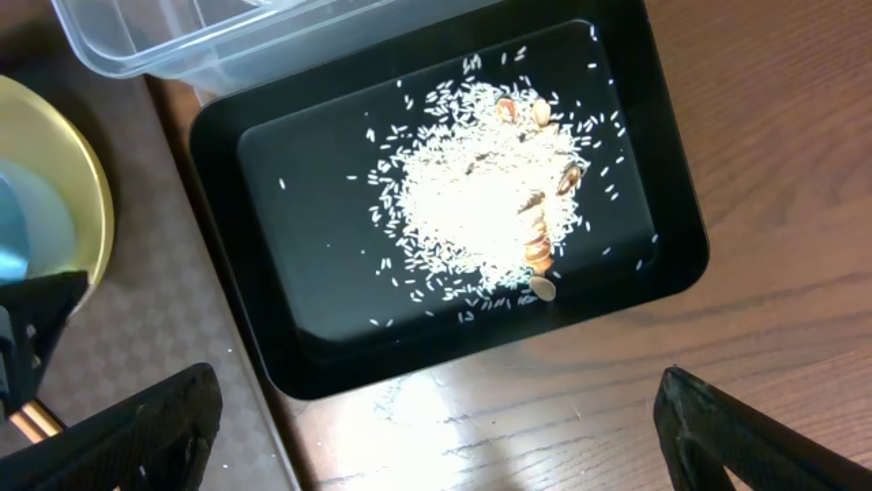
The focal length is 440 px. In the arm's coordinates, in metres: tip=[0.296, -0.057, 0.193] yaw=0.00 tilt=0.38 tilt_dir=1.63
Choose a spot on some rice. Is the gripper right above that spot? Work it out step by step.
Rice: pixel (463, 205)
Going straight down, the gripper lands at: (441, 281)
Error right in the image ≈ 0.014 m
Error up in the image ≈ 0.051 m
Image right, in the arm's axes = (cos(yaw), sin(yaw)) = (cos(0.00), sin(0.00)) = (1.000, 0.000)
Image up, in the arm's axes = (-sin(yaw), cos(yaw)) = (0.000, 1.000)
Move = error right · image right + error up · image up = 0.014 · (1.000, 0.000) + 0.051 · (0.000, 1.000) = (0.014, 0.051) m
New position = tip + move = (0.296, -0.057) + (0.014, 0.051) = (0.310, -0.006) m
Length of the move = √(0.014² + 0.051²) = 0.053 m
Lined up (within 0.02 m)? 0.053 ≥ 0.02, so no
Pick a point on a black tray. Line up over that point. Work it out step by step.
Black tray: pixel (314, 314)
Going straight down, the gripper lands at: (441, 281)
Error right in the image ≈ -0.088 m
Error up in the image ≈ -0.024 m
Image right, in the arm's axes = (cos(yaw), sin(yaw)) = (cos(0.00), sin(0.00)) = (1.000, 0.000)
Image up, in the arm's axes = (-sin(yaw), cos(yaw)) = (0.000, 1.000)
Move = error right · image right + error up · image up = -0.088 · (1.000, 0.000) + (-0.024) · (0.000, 1.000) = (-0.088, -0.024) m
New position = tip + move = (0.296, -0.057) + (-0.088, -0.024) = (0.208, -0.081) m
Length of the move = √((-0.088)² + (-0.024)²) = 0.091 m
Lined up already (within 0.02 m)? 0.091 ≥ 0.02, so no
